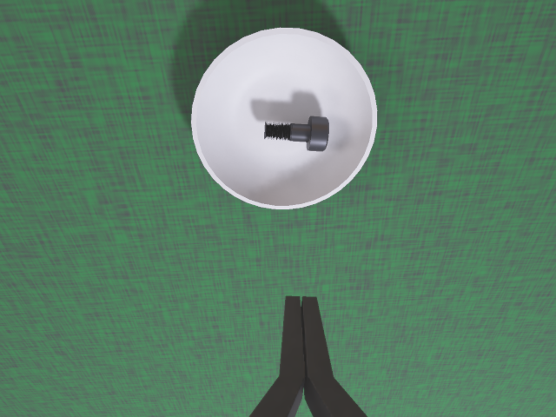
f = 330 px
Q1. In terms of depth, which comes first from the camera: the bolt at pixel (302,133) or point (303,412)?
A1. bolt at pixel (302,133)

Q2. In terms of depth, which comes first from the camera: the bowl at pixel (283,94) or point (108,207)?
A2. bowl at pixel (283,94)

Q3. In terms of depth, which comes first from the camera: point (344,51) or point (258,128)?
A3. point (344,51)

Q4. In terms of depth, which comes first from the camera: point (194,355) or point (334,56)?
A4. point (334,56)

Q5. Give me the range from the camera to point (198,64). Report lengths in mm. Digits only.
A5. 208

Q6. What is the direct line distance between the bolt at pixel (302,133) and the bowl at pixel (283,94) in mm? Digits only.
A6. 29

